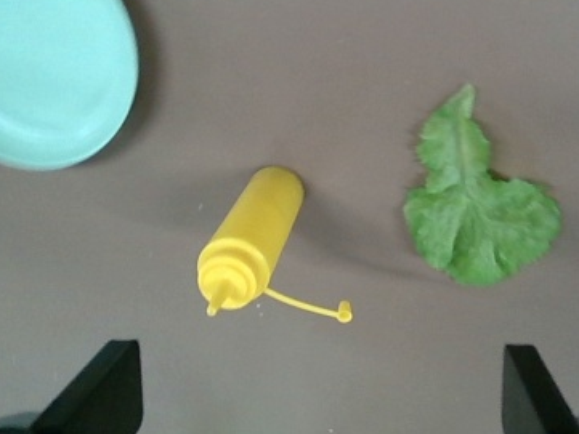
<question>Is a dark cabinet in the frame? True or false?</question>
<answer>false</answer>
